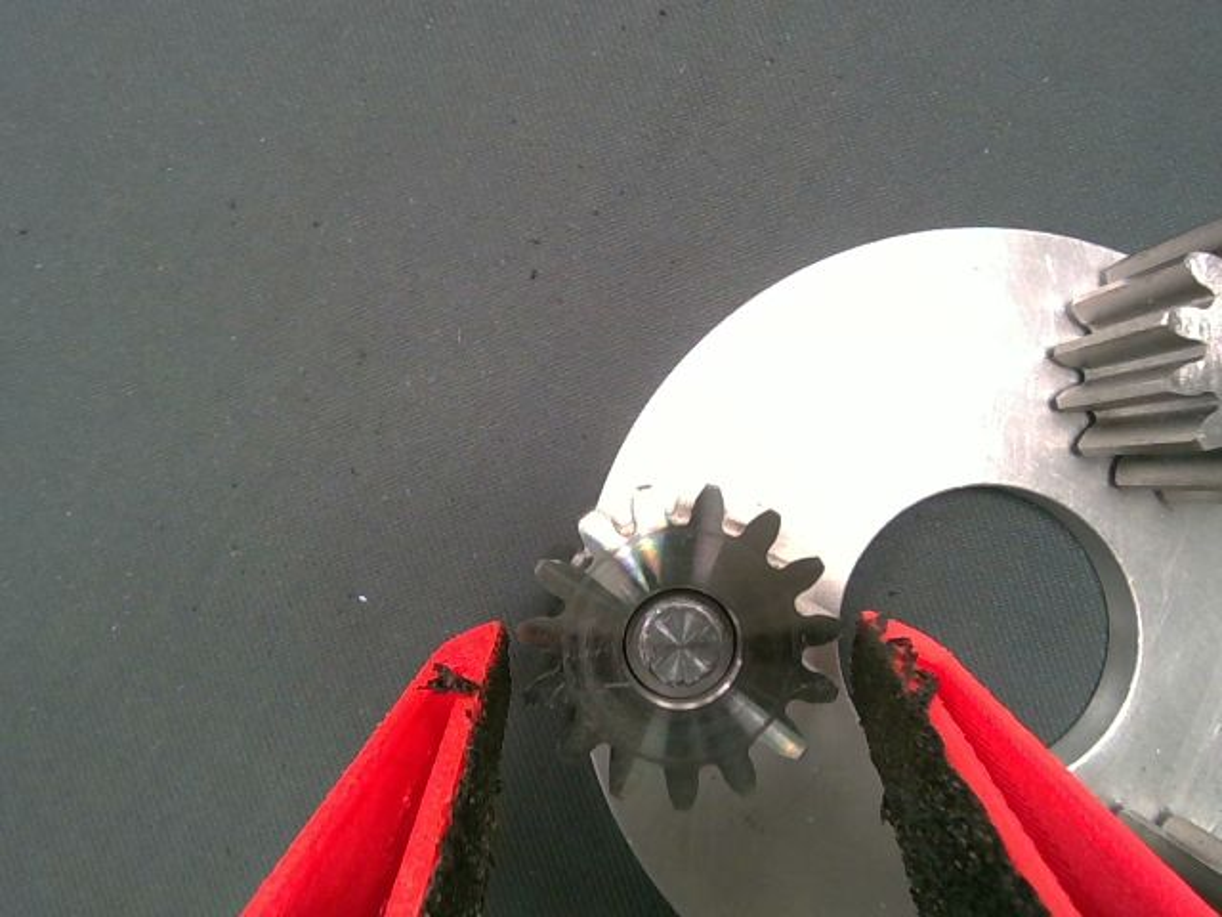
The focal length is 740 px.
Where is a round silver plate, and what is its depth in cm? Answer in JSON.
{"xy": [884, 381], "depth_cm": 12.0}
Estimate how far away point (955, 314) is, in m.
0.12
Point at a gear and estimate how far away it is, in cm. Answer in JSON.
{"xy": [676, 639], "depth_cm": 9.1}
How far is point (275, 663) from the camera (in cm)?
12.6
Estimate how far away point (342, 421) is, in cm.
12.7
